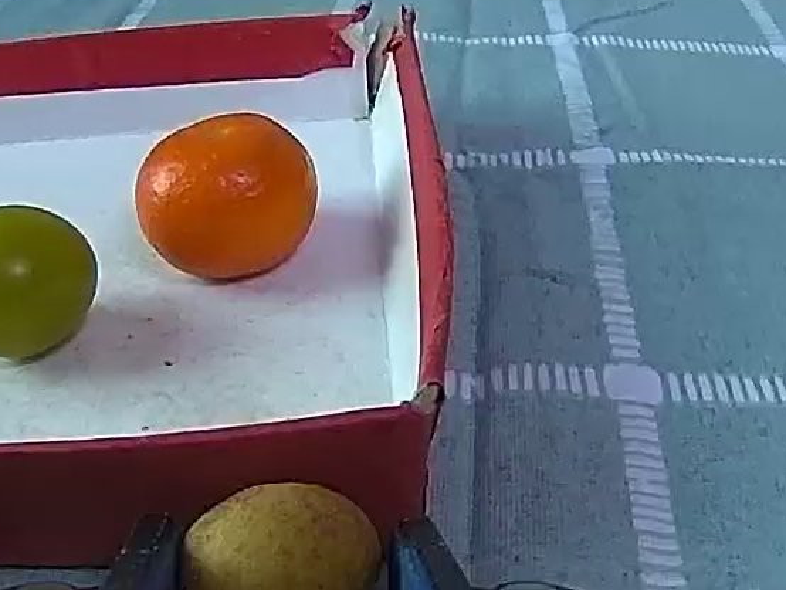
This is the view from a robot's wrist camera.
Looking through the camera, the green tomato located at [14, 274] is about 8.9 in away.
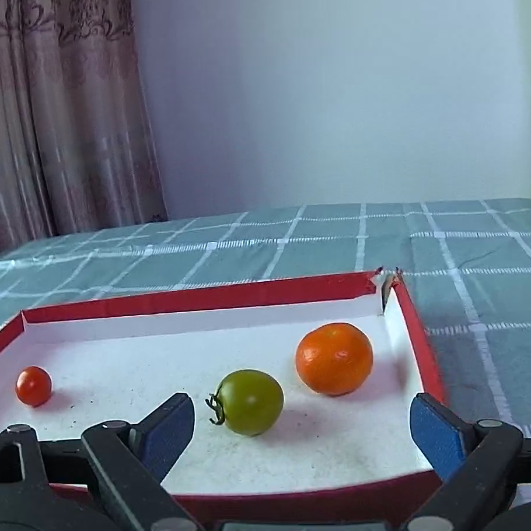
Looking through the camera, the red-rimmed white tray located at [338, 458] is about 8.0 in away.
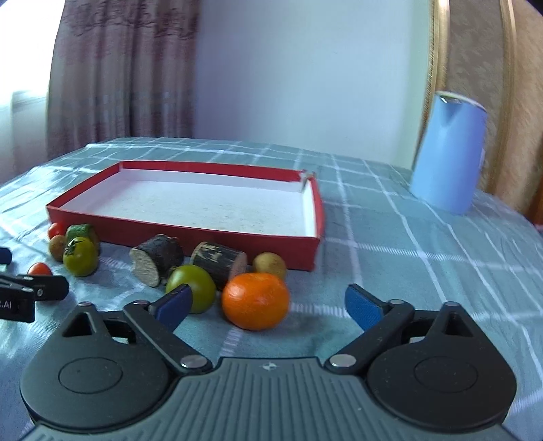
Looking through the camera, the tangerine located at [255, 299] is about 5.9 in away.
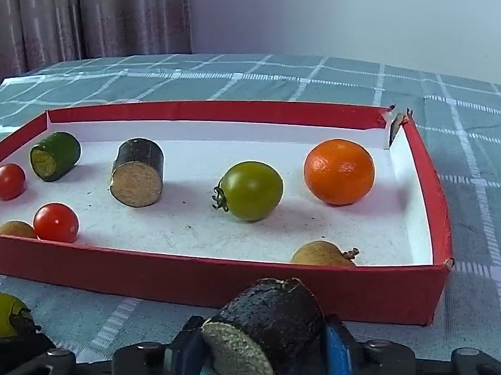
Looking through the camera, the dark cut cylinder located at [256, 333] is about 4.7 in away.
